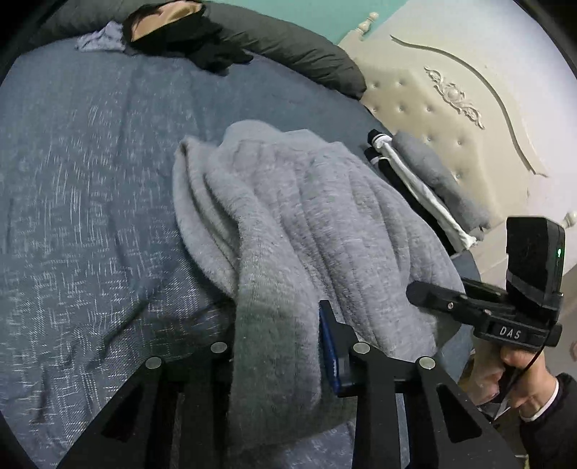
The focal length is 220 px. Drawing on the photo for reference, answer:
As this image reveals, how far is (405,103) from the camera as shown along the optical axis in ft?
2.334

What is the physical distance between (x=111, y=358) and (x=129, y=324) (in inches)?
1.23

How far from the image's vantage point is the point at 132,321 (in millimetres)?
129

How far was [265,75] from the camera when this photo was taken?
1.706ft

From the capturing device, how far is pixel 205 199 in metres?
0.149

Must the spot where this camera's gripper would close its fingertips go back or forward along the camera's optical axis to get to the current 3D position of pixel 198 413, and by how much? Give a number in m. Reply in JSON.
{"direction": "back", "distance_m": 0.084}

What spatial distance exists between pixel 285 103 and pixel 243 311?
545mm

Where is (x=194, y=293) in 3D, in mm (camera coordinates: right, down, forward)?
(-76, 37, 166)

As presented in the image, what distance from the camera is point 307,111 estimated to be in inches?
20.58

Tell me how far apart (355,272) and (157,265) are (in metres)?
0.151

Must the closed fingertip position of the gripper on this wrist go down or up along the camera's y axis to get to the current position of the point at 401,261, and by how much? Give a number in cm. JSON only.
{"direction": "up", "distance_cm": 2.5}

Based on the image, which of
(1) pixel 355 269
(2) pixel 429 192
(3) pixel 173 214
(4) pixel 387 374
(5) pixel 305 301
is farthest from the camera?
(2) pixel 429 192

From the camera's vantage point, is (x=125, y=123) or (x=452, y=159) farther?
(x=452, y=159)

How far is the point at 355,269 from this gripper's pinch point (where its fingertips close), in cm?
4.4

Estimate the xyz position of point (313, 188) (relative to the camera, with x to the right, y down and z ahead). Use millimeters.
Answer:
(16, -40, 146)

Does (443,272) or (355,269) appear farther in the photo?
(443,272)

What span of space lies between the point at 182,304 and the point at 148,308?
0.029 metres

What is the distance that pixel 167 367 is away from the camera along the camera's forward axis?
63mm

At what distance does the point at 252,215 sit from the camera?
12.5cm

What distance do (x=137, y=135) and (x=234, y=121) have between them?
17.2 centimetres

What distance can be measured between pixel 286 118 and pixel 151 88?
0.289 metres

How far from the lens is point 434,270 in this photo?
15.4 cm

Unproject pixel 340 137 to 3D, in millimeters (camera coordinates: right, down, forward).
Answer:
(137, -293, 534)

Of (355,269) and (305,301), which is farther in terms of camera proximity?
(355,269)

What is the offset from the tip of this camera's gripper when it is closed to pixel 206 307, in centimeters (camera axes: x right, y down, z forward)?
(-6.5, 1.3, 3.4)

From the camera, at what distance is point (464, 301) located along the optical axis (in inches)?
5.48

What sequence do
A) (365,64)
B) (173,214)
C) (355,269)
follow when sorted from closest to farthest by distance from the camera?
(355,269), (173,214), (365,64)
